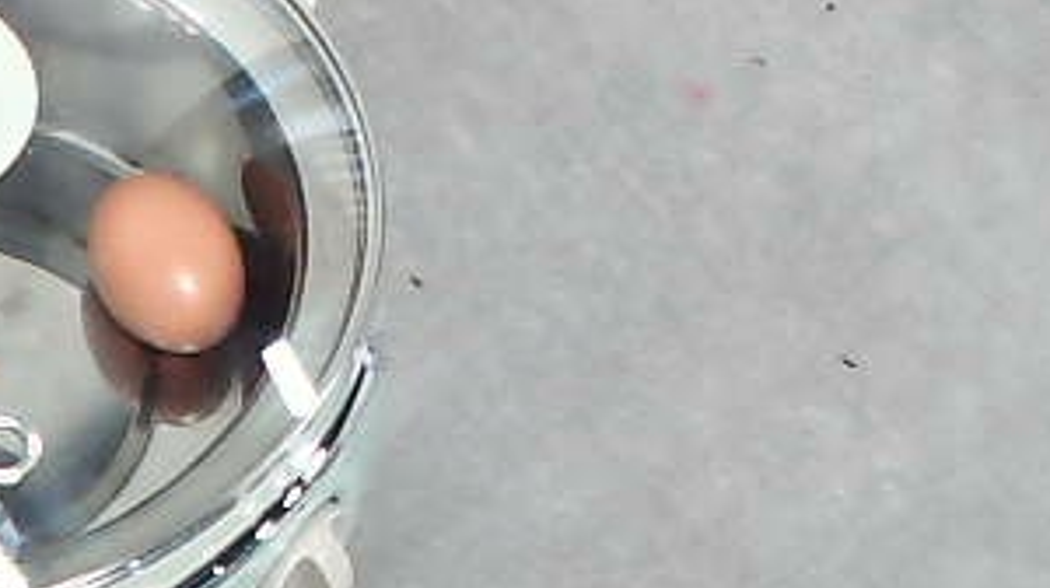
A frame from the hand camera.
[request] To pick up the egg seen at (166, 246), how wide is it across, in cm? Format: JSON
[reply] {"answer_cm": 4.4}
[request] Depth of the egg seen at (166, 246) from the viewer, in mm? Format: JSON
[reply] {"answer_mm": 459}
